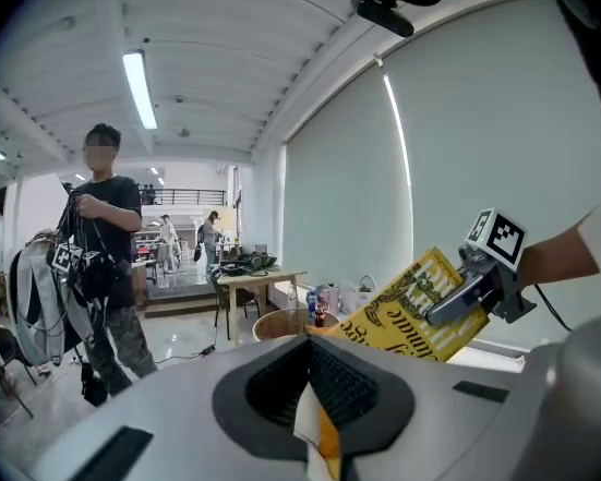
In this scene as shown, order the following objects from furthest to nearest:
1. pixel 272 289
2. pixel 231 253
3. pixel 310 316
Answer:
pixel 231 253 > pixel 272 289 > pixel 310 316

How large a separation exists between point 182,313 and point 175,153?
266.1 cm

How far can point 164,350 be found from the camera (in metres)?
1.148

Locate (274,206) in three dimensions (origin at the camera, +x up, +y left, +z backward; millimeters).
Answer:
(472, 363, -2274)

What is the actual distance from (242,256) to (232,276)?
1.279ft

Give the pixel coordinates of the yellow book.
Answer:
(406, 305)

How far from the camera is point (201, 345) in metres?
1.345

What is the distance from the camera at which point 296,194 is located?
2.046 m

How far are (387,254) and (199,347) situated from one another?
1894 mm

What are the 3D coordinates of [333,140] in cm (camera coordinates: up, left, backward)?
(97.6, -30.7, -146.4)

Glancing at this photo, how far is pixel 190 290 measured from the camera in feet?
8.284

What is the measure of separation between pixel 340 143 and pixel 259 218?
181.5cm

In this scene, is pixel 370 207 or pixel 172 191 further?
pixel 172 191

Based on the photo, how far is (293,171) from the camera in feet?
6.854

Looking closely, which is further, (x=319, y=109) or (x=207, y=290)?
(x=207, y=290)

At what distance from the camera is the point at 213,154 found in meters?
2.683

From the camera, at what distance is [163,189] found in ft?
11.457

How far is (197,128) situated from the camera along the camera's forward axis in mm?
2079
